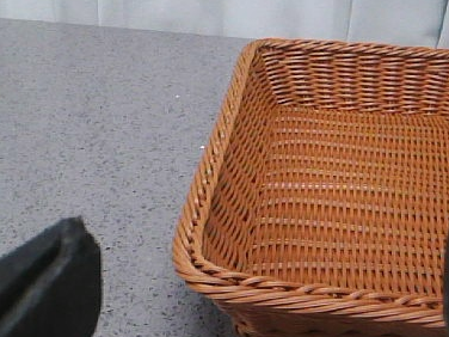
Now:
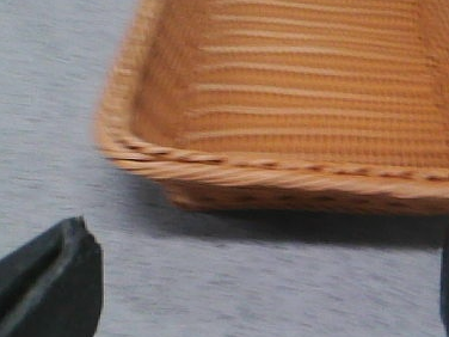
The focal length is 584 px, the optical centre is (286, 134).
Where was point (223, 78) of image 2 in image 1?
[284, 212]
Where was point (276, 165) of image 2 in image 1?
[343, 294]
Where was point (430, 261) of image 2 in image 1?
out of view
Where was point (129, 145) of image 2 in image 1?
[205, 269]
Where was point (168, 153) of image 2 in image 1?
[241, 278]
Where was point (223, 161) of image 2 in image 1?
[293, 288]
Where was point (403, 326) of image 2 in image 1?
out of view
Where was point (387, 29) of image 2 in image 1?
[437, 169]
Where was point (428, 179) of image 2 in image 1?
out of view
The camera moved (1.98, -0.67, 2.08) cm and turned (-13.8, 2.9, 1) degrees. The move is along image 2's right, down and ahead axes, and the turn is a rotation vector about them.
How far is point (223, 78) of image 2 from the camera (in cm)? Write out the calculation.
Same point in image 1: (284, 212)
Lens distortion: small
With the camera's turn undone = (284, 212) rotated by (13.8, -2.9, -1) degrees = (254, 71)
Shift in x = 254 − 223 = 31 px
Pixels from centre = 254 − 286 = -32 px
Depth = (focal length × move right − pixels from centre × move ahead) / shift = (584 × 1.98 − (-32) × 2.08) / 31 = (1156.32 − (-66.56)) / 31 = 1222.88 / 31 = 39.4 cm
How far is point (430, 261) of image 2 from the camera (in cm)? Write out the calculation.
Same point in image 1: out of view, so can't triangulate
Depth ≈ 31.7 cm
